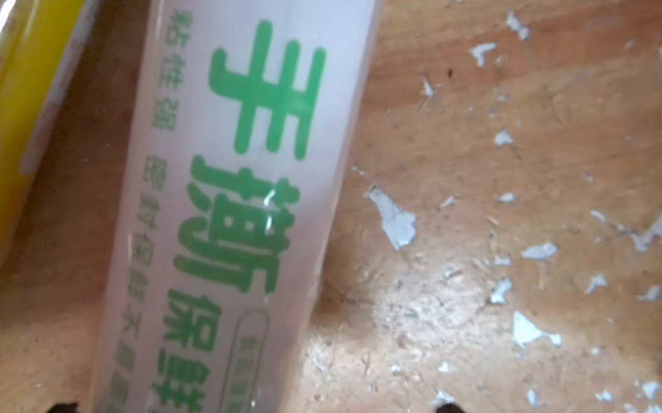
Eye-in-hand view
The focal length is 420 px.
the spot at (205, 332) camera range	75 mm
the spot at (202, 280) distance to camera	73 mm
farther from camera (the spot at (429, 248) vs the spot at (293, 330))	the spot at (429, 248)
